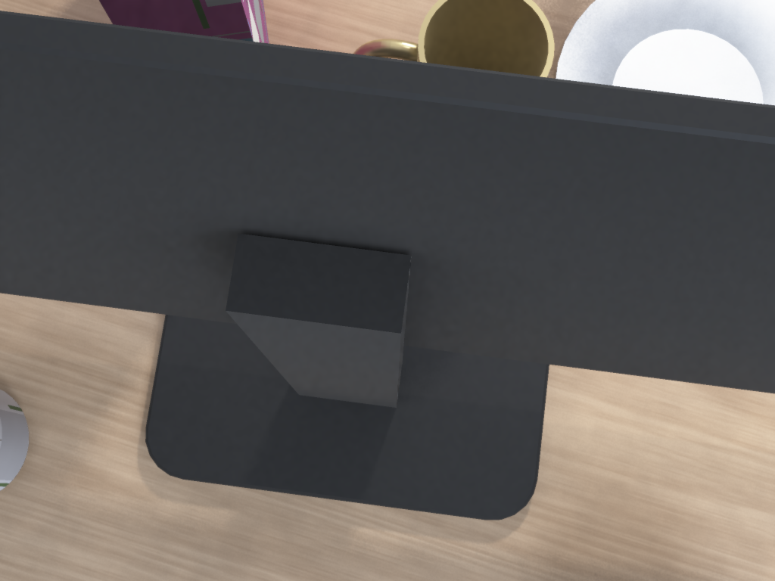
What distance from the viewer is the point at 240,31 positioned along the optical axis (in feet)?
1.598

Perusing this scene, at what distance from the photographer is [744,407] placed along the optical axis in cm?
60.3

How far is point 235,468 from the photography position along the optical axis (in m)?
0.587

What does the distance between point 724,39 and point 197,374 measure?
0.371 metres

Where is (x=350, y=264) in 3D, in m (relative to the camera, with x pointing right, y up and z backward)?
(-0.012, 0.008, -0.333)

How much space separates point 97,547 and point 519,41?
0.363 metres

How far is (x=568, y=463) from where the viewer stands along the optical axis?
59.7 cm

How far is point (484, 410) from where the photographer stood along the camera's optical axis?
1.946 ft

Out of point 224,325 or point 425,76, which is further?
point 224,325

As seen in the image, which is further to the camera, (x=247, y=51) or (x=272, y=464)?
(x=272, y=464)

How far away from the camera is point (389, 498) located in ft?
1.916

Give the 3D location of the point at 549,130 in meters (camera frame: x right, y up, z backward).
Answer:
(0.033, 0.032, -0.215)

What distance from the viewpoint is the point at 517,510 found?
583mm

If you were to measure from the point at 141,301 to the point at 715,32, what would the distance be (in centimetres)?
37.9

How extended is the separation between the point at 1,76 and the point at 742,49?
0.518 m

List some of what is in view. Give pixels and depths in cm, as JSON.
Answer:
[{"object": "monitor", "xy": [338, 229], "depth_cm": 31.9}]

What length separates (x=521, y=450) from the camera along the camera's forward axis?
58.9cm

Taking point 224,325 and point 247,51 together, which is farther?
point 224,325
